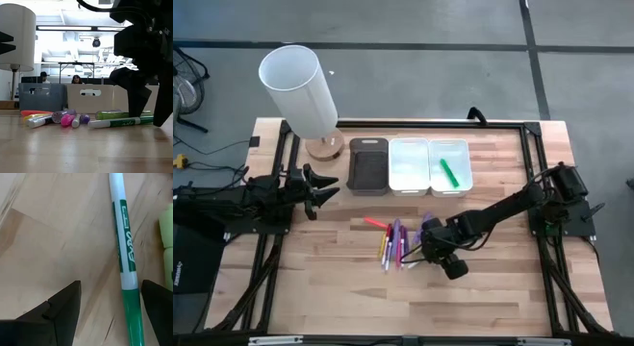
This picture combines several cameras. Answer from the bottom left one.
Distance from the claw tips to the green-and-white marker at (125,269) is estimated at 1.6 centimeters.
